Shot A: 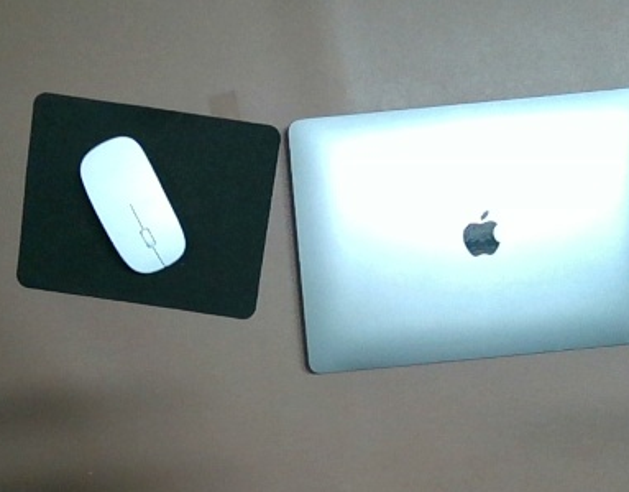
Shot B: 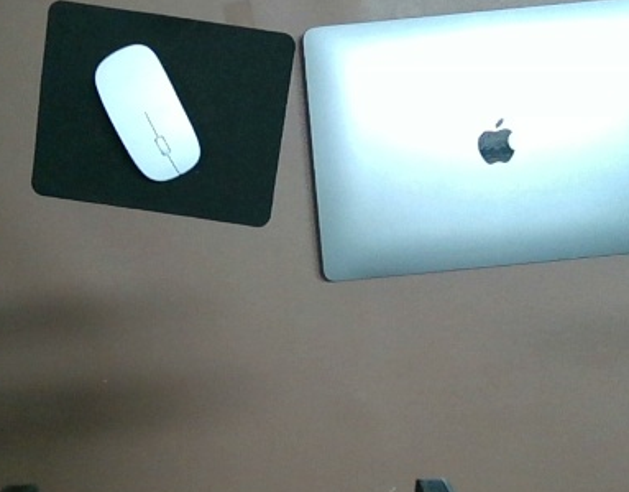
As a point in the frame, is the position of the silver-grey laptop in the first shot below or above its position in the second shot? below
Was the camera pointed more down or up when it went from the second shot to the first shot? up
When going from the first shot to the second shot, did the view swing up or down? down
